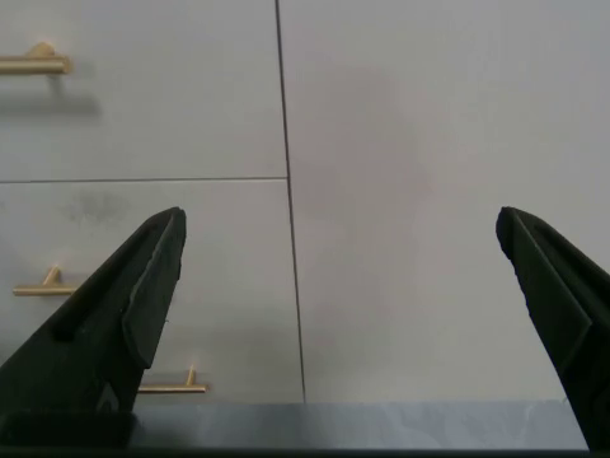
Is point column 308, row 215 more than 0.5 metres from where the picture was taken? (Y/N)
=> N
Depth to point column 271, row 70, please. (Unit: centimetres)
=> 27.4 centimetres from the camera.
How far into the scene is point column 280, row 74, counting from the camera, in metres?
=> Looks like 0.275 metres.
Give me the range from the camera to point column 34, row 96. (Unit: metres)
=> Maybe 0.289 metres.
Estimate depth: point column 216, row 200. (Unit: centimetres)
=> The depth is 35.9 centimetres.
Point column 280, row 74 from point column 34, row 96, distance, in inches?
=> Best guess: 6.8 inches.
